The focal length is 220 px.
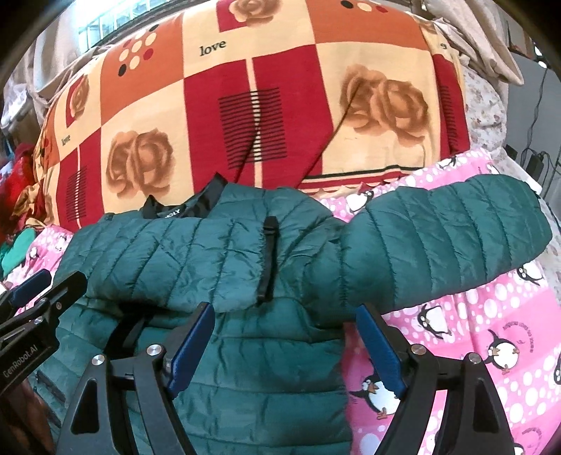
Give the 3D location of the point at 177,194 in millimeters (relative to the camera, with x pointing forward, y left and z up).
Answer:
(359, 195, 100)

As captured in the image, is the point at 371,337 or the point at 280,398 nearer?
the point at 371,337

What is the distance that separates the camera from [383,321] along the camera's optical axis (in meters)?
0.09

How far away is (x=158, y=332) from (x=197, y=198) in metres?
0.21

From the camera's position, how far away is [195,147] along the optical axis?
33.5cm

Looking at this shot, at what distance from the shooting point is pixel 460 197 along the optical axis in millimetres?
208

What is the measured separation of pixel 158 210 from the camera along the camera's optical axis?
0.33 m

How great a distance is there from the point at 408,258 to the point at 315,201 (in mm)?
164

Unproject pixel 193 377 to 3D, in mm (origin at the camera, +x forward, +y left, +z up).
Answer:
(149, 76, -111)

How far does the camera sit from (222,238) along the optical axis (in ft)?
0.83

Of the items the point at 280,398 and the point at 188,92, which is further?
the point at 188,92

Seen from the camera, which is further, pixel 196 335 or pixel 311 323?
pixel 311 323

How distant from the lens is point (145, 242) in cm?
24.6

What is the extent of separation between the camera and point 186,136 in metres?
0.33

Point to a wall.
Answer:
[536,140]

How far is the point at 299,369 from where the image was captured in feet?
0.51

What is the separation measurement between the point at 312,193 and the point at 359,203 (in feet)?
0.27

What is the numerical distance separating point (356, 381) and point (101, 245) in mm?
376
